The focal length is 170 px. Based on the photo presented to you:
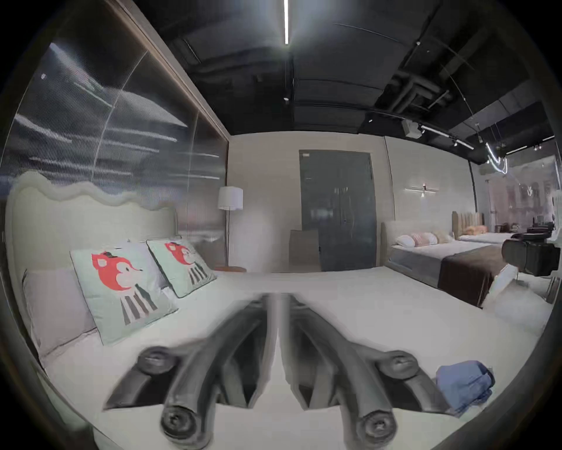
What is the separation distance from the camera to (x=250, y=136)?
2.971 meters

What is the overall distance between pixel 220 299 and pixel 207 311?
147mm

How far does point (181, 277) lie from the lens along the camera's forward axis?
83.7cm

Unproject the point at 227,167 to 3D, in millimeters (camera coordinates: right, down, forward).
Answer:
(-1043, -1098, 2966)

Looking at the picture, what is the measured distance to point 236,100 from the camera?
117.61 inches

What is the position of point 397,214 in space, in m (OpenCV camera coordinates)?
(2.299, -0.193, 2.780)

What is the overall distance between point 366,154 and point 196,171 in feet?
10.030

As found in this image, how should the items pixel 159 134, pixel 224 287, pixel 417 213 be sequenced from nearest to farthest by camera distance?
pixel 224 287
pixel 159 134
pixel 417 213

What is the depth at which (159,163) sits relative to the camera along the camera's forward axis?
1.207m

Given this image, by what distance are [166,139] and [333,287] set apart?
6.426 feet

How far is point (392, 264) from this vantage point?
2420 mm

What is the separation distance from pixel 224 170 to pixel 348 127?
2.556 meters

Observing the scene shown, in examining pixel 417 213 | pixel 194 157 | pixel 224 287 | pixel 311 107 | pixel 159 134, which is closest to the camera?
pixel 224 287

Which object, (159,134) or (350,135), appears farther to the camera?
(350,135)

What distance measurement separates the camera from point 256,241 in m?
2.882

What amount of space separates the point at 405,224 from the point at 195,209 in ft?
11.530

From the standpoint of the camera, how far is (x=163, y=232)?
1214mm

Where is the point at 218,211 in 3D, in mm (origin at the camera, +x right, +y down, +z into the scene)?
(-1040, -219, 2622)

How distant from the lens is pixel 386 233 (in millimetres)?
2625

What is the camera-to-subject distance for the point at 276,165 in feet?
9.625

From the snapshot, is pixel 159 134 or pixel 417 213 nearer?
pixel 159 134

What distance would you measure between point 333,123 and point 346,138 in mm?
426

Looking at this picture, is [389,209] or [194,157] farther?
[389,209]
